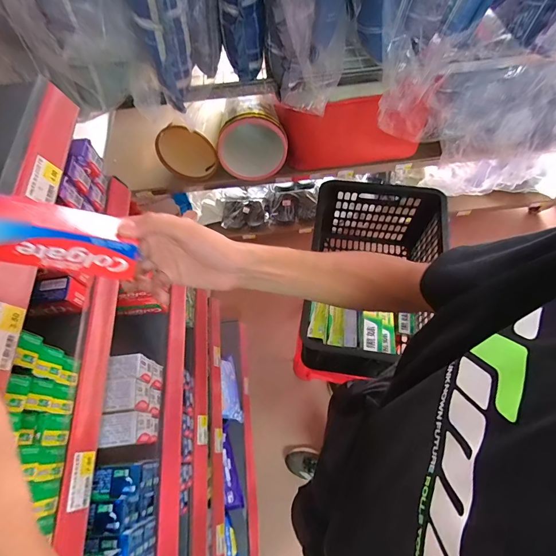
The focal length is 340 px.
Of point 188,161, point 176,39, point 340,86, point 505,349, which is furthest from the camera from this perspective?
point 188,161

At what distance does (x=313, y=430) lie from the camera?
52.07 inches

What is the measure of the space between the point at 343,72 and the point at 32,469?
1.070m

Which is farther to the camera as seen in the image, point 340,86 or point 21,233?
point 340,86

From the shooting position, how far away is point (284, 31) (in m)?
0.772

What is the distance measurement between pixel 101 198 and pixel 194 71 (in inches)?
25.15

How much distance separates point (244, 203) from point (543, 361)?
4.761ft

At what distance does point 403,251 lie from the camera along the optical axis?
1.131m

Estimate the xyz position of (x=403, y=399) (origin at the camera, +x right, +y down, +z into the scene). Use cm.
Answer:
(13.5, 13.1, 36.1)

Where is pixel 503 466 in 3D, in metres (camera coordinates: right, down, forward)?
(0.137, 0.115, 0.204)

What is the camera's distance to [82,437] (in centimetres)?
45.9

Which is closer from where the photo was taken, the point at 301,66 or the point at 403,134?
the point at 301,66

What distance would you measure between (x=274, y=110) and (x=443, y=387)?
110.1 centimetres

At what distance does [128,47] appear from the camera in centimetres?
79.3

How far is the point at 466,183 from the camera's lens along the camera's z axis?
128.7cm

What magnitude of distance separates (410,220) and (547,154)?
560 millimetres

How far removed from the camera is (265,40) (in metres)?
0.866

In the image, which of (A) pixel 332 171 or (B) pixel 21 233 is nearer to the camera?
(B) pixel 21 233

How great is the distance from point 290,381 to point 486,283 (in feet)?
3.705

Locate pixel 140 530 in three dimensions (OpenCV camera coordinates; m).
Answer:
(-0.191, 0.352, 0.467)

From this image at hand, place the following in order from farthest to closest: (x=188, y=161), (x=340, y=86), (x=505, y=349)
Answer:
(x=188, y=161), (x=340, y=86), (x=505, y=349)

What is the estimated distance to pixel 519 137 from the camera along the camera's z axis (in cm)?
109.5

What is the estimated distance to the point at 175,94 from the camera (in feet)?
2.934
